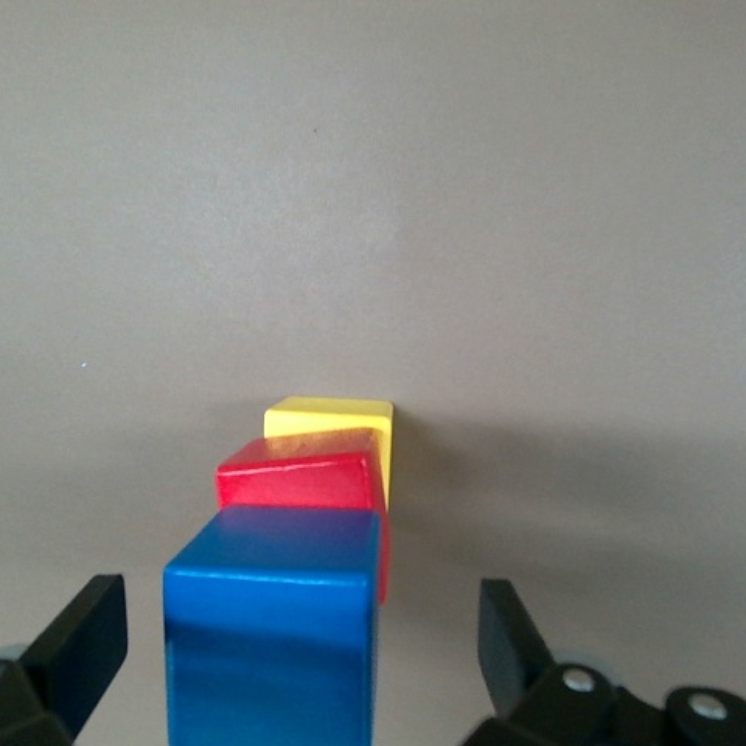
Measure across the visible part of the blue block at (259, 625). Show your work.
Physical size ≈ 5.0 cm
Edge pixels: (165, 625), (375, 625)
Apparent size = 375 − 165 = 210 px
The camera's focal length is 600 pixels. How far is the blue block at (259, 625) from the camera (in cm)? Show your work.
Depth = focal length × physical size ÷ apparent size = 600 × 5.0 ÷ 210 = 14.3 cm
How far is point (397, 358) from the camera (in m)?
0.275
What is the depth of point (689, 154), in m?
0.257
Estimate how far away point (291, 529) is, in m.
0.166
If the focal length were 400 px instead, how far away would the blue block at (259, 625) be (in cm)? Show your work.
Depth = focal length × physical size ÷ apparent size = 400 × 5.0 ÷ 210 = 9.5 cm
